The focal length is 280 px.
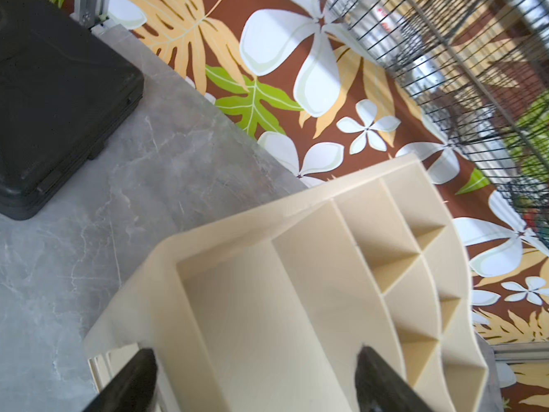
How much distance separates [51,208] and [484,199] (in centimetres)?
66.5

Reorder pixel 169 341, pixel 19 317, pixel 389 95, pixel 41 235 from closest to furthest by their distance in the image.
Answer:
pixel 169 341
pixel 19 317
pixel 41 235
pixel 389 95

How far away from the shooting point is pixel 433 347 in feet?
0.530

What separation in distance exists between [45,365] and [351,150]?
0.517 m

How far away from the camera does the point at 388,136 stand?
494 millimetres

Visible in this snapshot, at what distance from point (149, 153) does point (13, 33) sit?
18.7 centimetres

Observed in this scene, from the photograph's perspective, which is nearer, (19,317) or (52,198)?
(19,317)

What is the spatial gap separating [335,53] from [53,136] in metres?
0.386

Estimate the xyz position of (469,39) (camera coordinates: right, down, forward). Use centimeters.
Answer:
(24.3, -19.5, 37.0)

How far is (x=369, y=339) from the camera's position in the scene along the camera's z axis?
0.461 feet

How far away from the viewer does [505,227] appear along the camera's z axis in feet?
1.802

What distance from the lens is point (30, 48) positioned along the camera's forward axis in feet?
0.967

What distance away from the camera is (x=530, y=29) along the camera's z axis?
334mm

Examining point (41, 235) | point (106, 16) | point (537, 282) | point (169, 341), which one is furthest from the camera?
point (537, 282)

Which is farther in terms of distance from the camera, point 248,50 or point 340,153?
point 340,153

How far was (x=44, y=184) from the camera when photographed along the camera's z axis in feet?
0.856

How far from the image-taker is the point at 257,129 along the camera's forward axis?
1.836ft

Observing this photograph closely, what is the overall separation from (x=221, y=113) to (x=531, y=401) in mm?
957

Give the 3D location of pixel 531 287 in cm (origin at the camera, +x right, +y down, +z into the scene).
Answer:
(54.0, 16.2, 62.7)

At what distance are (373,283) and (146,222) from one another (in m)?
0.314

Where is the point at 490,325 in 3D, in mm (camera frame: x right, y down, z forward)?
(548, 286, 752)

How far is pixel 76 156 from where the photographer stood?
29.7cm
